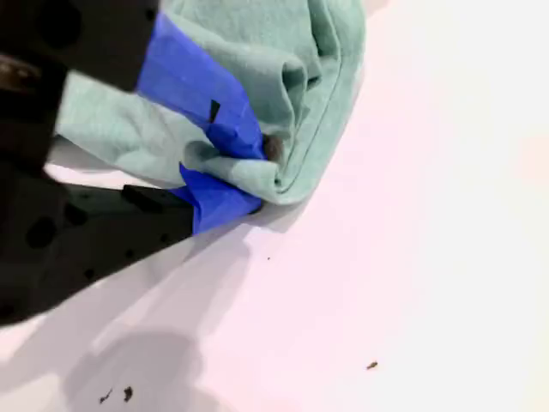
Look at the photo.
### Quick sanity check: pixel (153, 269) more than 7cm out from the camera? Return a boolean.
True

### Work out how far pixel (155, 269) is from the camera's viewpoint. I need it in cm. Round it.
About 15cm

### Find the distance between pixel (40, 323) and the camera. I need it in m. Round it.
About 0.15m

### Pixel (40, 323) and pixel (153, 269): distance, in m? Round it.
About 0.05m

